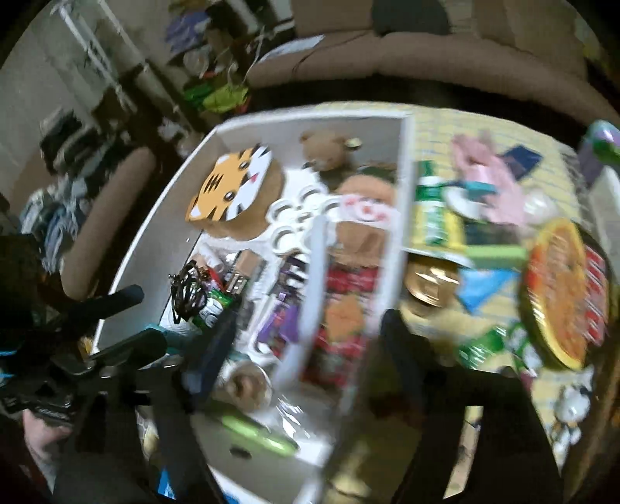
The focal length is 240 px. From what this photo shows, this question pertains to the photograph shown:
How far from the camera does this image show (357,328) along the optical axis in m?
0.205

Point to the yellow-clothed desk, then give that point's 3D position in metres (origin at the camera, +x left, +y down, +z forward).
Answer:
[484,125], at (-0.320, -0.228, 0.303)

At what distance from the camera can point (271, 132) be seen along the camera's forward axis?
318mm

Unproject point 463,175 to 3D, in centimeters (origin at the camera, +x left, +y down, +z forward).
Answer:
(-20.6, -9.9, 25.9)

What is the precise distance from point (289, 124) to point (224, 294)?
238mm

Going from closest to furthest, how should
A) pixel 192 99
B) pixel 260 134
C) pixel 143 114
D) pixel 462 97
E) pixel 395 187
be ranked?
pixel 395 187
pixel 260 134
pixel 462 97
pixel 143 114
pixel 192 99

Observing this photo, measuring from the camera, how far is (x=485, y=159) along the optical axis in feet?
0.794

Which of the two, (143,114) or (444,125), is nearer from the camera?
(444,125)

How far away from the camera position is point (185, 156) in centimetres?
109.0

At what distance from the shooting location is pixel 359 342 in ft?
0.635

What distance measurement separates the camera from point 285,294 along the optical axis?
26.9 centimetres

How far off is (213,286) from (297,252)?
0.373ft

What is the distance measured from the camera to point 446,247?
0.187 m

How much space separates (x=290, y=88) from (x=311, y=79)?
0.136 m

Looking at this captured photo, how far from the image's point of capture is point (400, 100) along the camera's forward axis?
0.761m

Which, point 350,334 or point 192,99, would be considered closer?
point 350,334

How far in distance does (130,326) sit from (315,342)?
0.264 meters

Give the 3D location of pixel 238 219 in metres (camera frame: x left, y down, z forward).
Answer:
(0.089, -0.039, 0.293)
